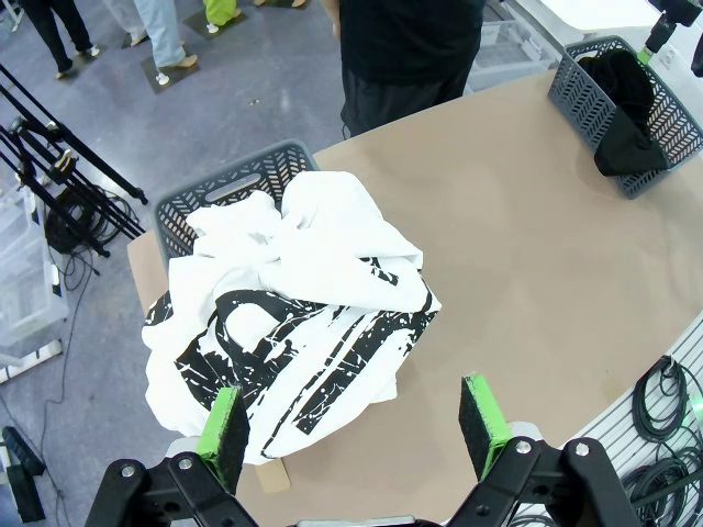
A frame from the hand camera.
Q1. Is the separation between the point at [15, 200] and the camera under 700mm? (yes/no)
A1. No.

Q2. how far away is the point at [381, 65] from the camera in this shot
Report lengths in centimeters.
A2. About 74.9cm.

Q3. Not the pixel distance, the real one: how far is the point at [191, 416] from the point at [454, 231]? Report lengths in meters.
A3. About 0.448m.

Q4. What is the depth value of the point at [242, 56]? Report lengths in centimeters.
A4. About 190.6cm.

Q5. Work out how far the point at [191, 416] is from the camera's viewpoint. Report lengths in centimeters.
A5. About 35.1cm.

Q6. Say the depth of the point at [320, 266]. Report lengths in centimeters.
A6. About 35.3cm.

